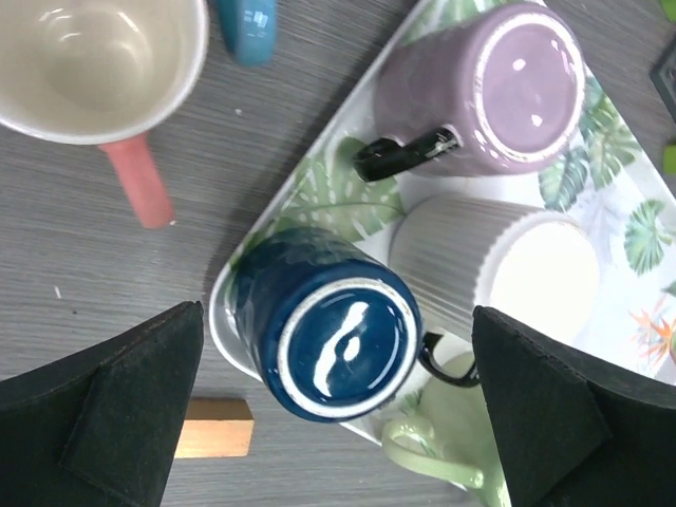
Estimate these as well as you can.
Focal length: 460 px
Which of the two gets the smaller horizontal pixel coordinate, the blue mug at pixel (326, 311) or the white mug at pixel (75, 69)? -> the white mug
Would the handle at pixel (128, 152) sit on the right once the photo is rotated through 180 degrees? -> yes
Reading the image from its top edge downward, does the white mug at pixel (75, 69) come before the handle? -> yes
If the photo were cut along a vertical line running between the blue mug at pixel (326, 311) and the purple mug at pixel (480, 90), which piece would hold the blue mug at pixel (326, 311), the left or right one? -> left
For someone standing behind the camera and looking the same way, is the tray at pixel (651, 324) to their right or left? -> right
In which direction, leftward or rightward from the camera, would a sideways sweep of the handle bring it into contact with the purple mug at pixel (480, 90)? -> rightward
